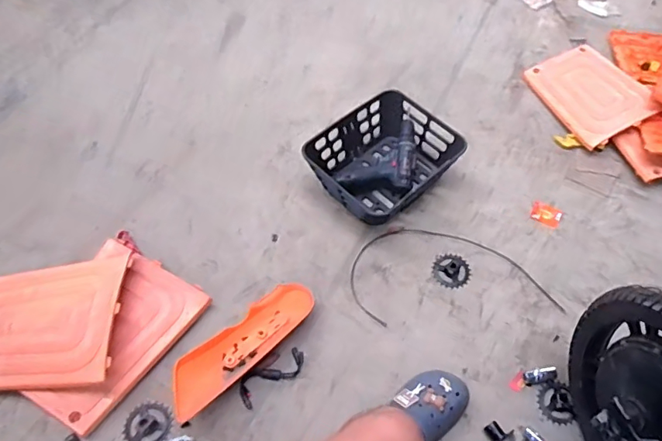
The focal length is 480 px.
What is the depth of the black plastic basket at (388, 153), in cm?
115.7
